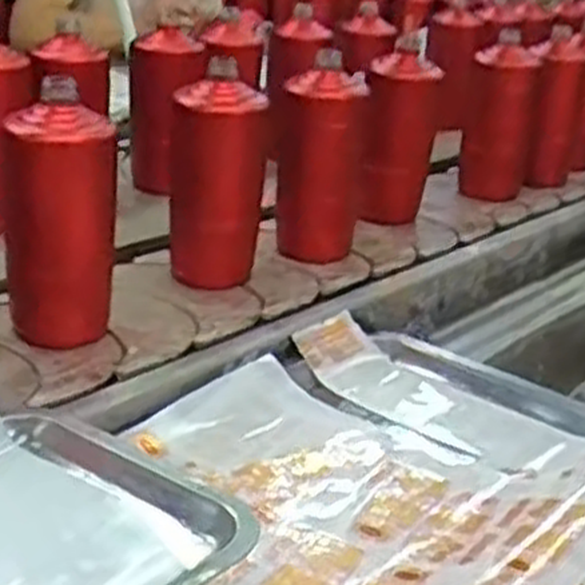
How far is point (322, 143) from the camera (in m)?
0.875
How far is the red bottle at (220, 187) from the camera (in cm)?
84.8
